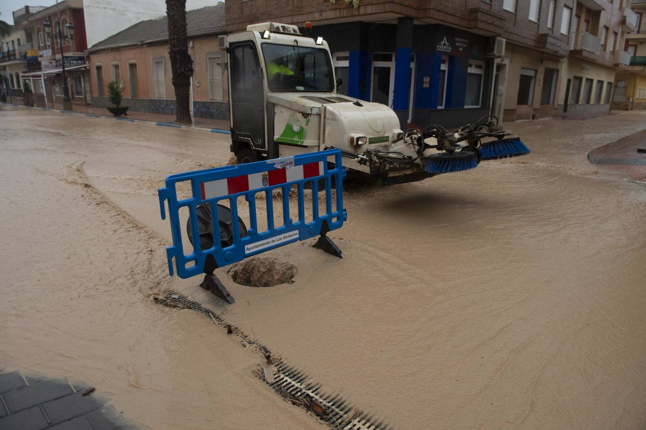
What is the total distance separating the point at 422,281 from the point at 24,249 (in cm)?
418

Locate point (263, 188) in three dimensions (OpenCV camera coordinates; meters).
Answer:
(-0.52, -0.23, 3.86)

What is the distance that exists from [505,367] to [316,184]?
2.43m

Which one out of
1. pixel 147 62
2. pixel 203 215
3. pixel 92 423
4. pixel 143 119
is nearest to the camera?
pixel 92 423

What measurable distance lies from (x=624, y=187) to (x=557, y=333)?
18.7 ft

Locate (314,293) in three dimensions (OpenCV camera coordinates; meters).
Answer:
(-0.07, 0.69, 3.84)

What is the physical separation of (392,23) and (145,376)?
1490 cm

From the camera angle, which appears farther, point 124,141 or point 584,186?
point 124,141

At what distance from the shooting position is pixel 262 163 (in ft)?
12.6

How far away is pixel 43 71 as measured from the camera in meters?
34.0

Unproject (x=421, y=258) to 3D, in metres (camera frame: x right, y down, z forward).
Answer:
(1.02, 0.45, 4.54)

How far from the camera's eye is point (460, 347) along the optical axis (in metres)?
3.04

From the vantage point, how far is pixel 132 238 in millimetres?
5109

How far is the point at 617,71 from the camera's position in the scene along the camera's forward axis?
3800cm

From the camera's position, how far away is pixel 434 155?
18.4 ft

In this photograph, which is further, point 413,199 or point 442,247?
point 413,199

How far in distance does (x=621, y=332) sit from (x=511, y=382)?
3.93 ft

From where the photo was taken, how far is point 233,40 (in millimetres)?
7277

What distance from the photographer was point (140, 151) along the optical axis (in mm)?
11078

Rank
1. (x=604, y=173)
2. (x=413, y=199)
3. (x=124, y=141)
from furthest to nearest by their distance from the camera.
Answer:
(x=124, y=141) > (x=604, y=173) > (x=413, y=199)

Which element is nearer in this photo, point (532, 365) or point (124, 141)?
point (532, 365)

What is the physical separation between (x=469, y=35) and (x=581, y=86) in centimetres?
1835

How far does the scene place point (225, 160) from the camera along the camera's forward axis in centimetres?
998
